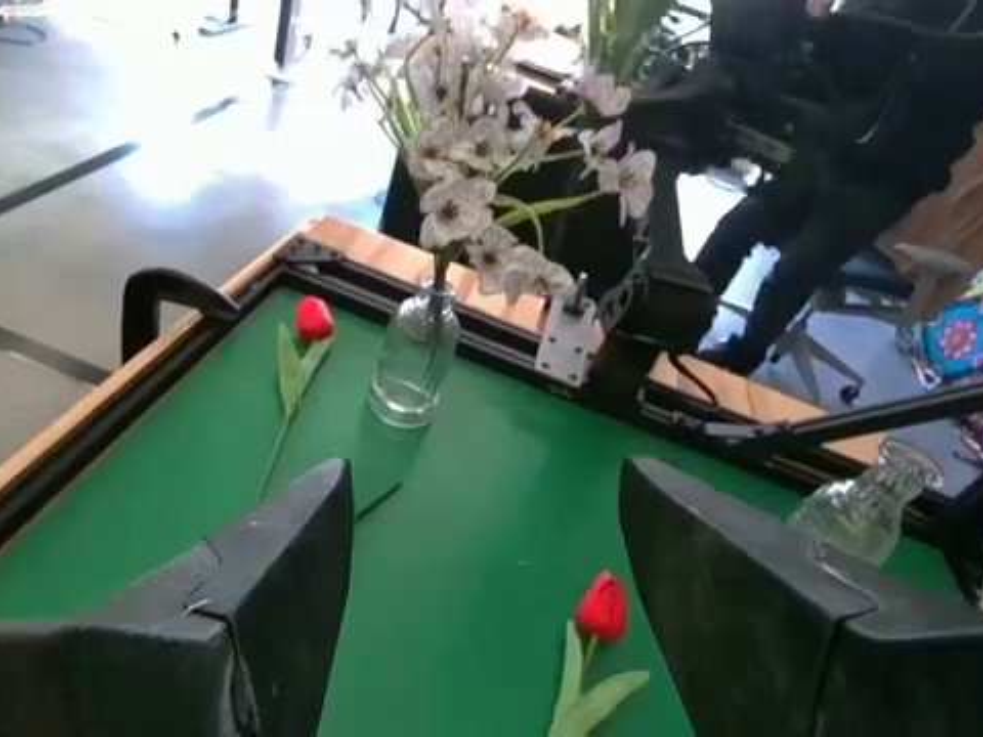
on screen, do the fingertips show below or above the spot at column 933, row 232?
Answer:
below
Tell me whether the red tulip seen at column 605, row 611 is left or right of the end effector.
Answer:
right
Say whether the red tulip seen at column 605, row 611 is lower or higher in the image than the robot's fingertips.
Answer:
lower
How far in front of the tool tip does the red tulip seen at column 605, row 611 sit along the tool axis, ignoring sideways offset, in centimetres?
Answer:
27.4
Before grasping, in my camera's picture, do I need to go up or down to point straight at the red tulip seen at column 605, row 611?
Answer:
down
